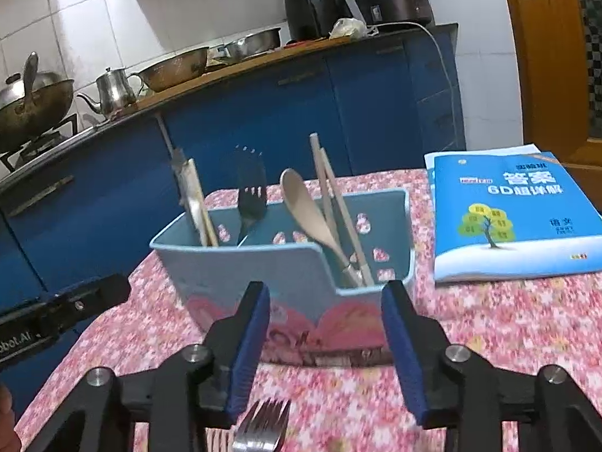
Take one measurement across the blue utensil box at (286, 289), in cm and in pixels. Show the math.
Real span ≈ 12.5 cm
Opposite edges: (277, 202), (295, 364)
Span in the image = √((295 - 277)² + (364 - 202)²) = 163 px
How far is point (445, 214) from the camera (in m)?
0.350
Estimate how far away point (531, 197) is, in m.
0.345
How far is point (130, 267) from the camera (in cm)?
61.5
